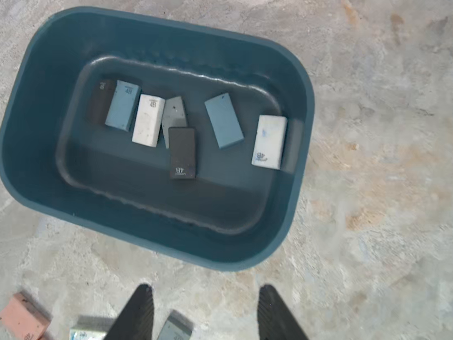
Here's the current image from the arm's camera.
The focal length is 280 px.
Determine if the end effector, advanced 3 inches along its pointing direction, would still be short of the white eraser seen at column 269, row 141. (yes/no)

yes

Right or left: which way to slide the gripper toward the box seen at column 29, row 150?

left

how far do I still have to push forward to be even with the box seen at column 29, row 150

approx. 0.163 meters

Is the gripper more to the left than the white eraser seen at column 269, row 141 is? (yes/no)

yes

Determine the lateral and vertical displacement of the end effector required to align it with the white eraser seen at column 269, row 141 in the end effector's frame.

right: 0.053 meters / down: 0.026 meters

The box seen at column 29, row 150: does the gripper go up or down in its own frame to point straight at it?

down

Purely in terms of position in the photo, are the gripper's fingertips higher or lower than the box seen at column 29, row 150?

lower

